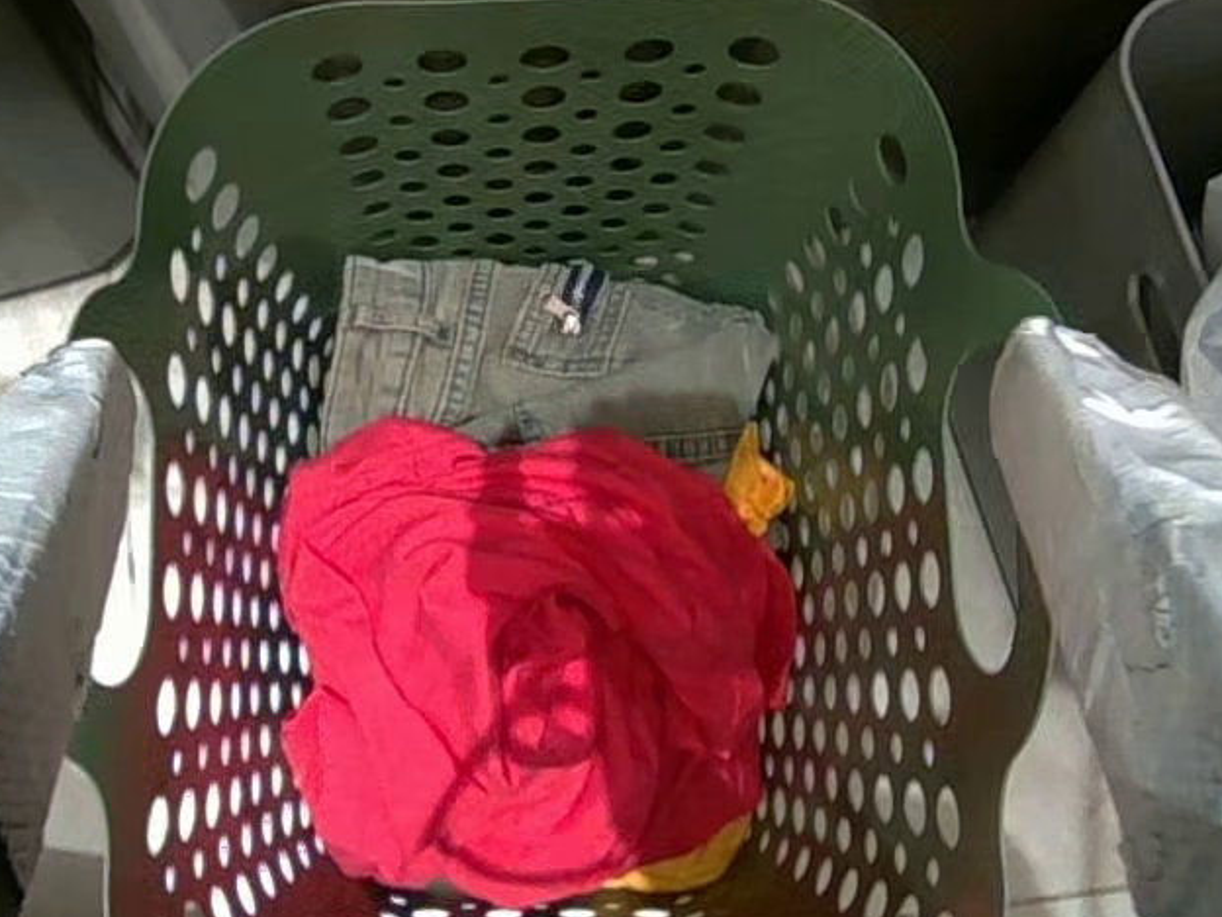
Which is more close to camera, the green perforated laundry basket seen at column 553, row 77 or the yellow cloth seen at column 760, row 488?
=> The green perforated laundry basket.
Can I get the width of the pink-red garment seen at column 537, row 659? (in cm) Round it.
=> 23 centimeters.
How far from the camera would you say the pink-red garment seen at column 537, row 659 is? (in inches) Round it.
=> 21 inches.
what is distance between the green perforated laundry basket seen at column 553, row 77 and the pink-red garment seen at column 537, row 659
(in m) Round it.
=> 0.24 meters.
